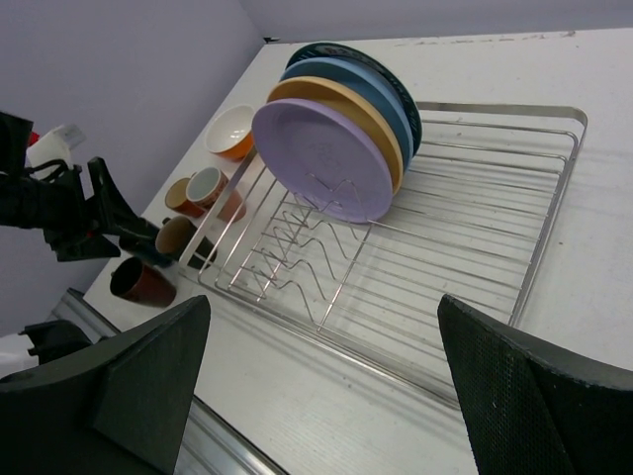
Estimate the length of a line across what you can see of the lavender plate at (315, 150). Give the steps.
Actual size ≈ 18.8 cm
Edges: (255, 115), (391, 199)
Apparent size = sqrt((391 - 255)^2 + (199 - 115)^2) = 160 px
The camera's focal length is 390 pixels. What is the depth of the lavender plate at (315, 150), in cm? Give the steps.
Distance = focal length * actual size / apparent size = 390 * 18.8 / 160 = 45.8 cm
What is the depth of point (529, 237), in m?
0.431
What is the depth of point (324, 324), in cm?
49.7
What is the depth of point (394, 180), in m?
0.449
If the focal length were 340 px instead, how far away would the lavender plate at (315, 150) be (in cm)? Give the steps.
Distance = focal length * actual size / apparent size = 340 * 18.8 / 160 = 40.0 cm
